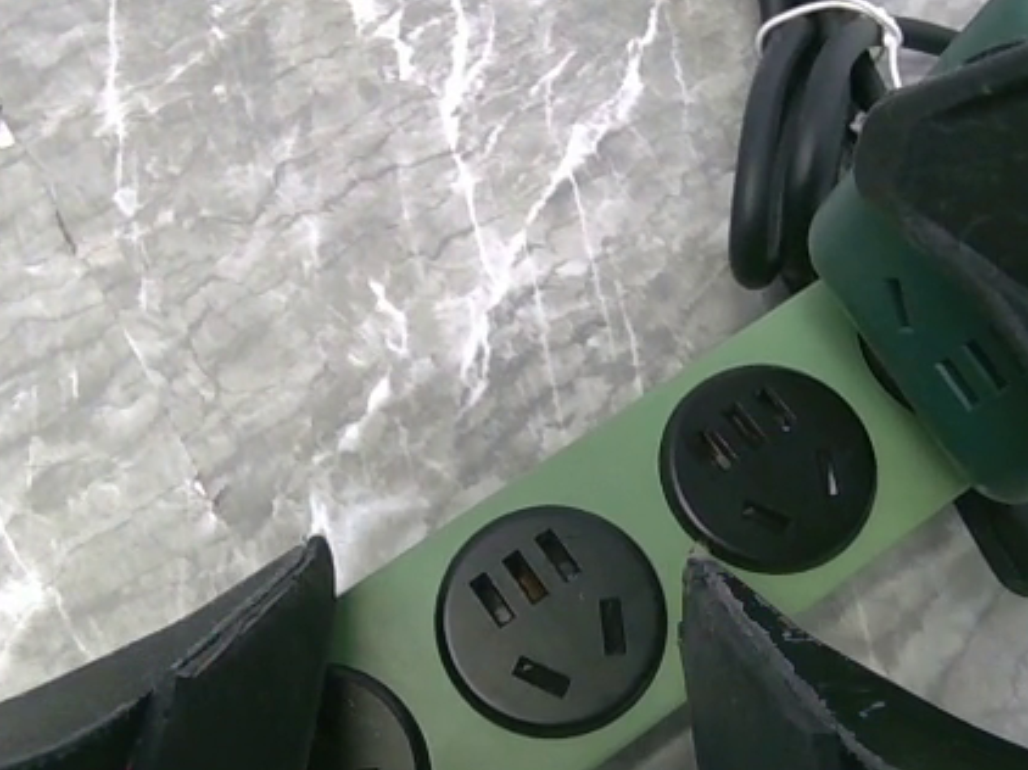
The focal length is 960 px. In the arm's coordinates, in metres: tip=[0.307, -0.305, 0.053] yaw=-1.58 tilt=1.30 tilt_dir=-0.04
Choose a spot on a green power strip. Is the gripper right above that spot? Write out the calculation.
Green power strip: pixel (607, 456)
Spot straight below the gripper: (506, 578)
Error right in the picture ≈ 0.016 m
Error up in the picture ≈ 0.021 m
Picture right, in the arm's axes = (cos(yaw), sin(yaw)) = (cos(-1.58), sin(-1.58)) = (-0.009, -1.000)
Picture up, in the arm's axes = (-sin(yaw), cos(yaw)) = (1.000, -0.009)
Move = error right × picture right + error up × picture up = 0.016 × (-0.009, -1.000) + 0.021 × (1.000, -0.009) = (0.021, -0.016) m
Target = tip + move = (0.307, -0.305) + (0.021, -0.016) = (0.328, -0.321) m
Length of the move = √(0.021² + (-0.016)²) = 0.026 m
Lined up (within 0.02 m)? 0.026 ≥ 0.02, so no
